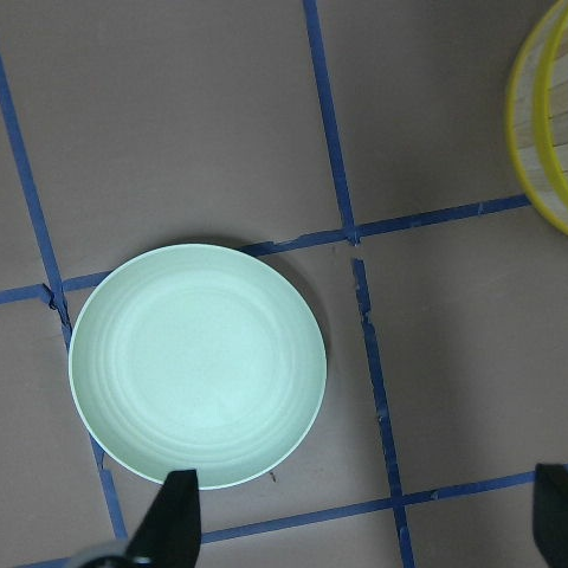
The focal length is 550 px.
[request] How far ahead, along the approach direction, is the plate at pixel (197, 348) from the gripper fingers? No need to be exact.
[reply] around 11 in
[request] Measure the sideways offset of the plate from the jaws. No need to be exact.
[reply] left: 4 in
